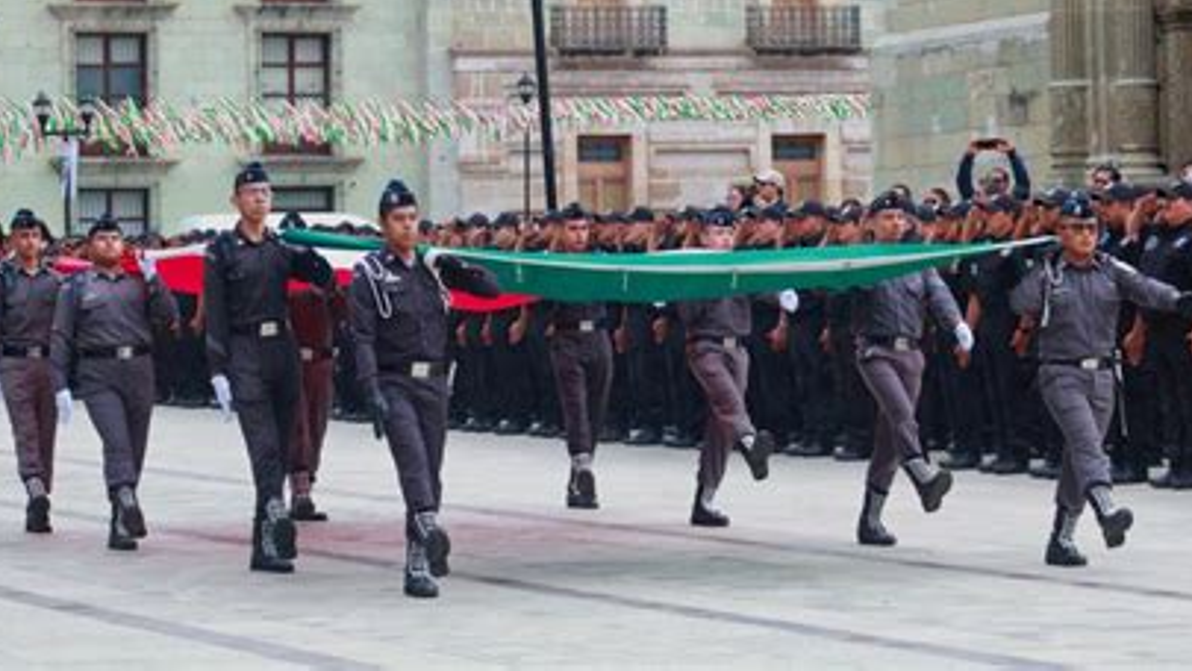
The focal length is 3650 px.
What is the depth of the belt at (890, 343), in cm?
1979.7
